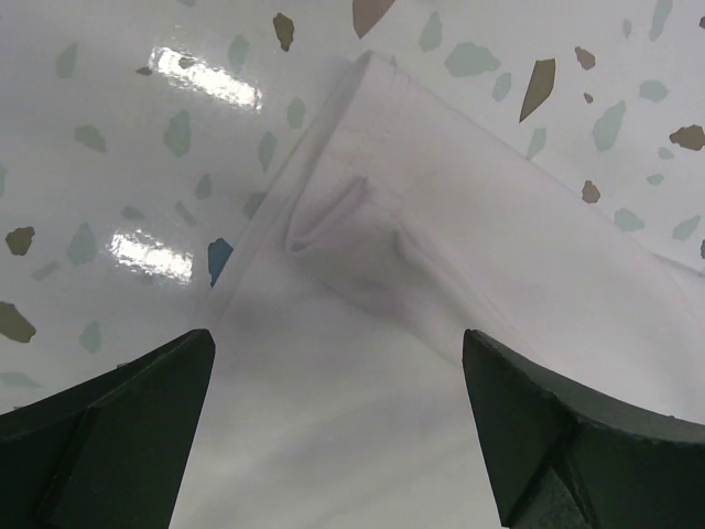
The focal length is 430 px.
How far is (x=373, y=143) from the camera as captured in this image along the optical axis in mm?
170

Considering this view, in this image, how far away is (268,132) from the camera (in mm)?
164

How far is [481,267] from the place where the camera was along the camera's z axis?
18.5 centimetres

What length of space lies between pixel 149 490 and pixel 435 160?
14.4 centimetres

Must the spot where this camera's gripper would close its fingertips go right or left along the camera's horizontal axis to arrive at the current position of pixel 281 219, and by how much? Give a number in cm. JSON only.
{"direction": "left", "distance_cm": 2.3}

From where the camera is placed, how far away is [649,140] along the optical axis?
0.619 ft

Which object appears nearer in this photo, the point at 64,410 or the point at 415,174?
the point at 64,410

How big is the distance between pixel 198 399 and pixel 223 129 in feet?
0.32

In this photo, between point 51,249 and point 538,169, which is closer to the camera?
point 51,249

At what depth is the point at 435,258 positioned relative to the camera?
7.06 inches

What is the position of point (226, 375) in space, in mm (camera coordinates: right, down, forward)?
(-58, 46, 185)

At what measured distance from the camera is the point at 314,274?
0.18 meters

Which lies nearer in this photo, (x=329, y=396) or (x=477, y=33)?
(x=477, y=33)

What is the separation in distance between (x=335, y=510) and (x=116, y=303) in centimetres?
14.2

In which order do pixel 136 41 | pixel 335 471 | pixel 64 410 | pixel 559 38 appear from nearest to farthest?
pixel 64 410 → pixel 136 41 → pixel 559 38 → pixel 335 471

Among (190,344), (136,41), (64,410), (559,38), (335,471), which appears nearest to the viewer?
(64,410)

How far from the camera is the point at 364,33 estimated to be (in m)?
0.16

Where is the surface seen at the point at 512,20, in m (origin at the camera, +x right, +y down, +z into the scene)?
(0.060, -0.098, 0.168)

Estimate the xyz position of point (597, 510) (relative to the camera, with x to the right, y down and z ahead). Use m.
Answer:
(0.038, 0.039, 0.067)

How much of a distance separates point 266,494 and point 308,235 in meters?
0.13

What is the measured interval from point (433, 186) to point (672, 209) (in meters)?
0.12

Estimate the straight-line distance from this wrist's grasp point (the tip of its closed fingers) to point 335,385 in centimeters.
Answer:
5.5

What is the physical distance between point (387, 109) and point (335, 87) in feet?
0.07

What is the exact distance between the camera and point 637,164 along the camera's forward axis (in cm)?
19.1

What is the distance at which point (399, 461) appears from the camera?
21.0 centimetres

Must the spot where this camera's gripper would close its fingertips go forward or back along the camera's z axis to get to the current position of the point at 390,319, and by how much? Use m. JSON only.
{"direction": "forward", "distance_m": 0.041}

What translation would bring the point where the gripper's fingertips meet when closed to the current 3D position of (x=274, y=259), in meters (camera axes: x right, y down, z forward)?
(-0.027, -0.028, 0.028)
